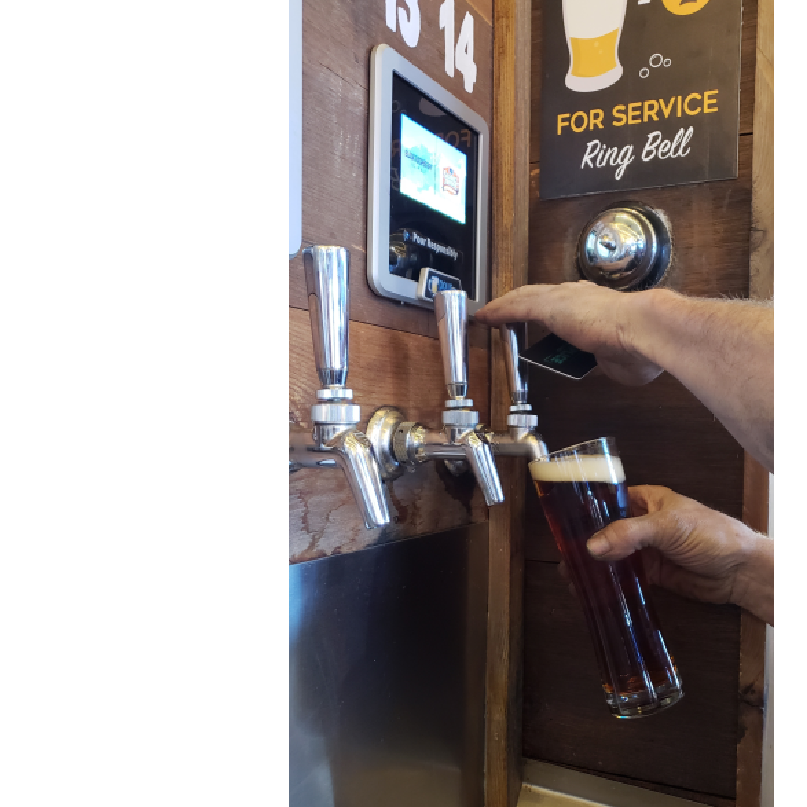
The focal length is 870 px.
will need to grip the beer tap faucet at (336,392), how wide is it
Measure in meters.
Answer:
0.043 metres.
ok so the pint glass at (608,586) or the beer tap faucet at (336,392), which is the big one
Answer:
The pint glass.
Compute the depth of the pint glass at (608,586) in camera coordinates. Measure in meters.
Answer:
0.675 metres.
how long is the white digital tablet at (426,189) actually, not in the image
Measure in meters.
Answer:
0.215 metres.
